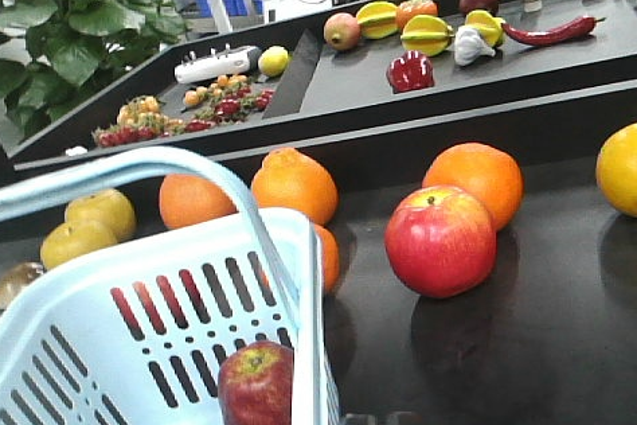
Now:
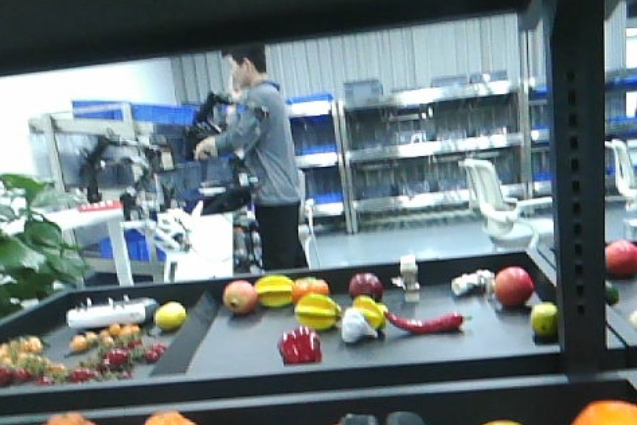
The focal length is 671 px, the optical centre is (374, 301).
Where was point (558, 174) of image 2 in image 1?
out of view
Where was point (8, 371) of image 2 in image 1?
[132, 130]
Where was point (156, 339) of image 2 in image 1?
[264, 85]
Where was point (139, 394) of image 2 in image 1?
[254, 137]
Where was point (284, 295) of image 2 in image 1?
[388, 22]
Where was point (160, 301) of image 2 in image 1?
[262, 47]
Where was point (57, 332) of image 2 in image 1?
[169, 90]
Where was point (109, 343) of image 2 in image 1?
[219, 94]
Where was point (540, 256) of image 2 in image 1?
out of view
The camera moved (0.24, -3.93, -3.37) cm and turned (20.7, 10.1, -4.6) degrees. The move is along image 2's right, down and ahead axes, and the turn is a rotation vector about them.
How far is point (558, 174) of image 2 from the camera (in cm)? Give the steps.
Same point in image 1: out of view, so can't triangulate
Depth ≈ 77.1 cm
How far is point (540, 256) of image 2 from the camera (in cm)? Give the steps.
Same point in image 1: out of view, so can't triangulate
Depth ≈ 144.8 cm
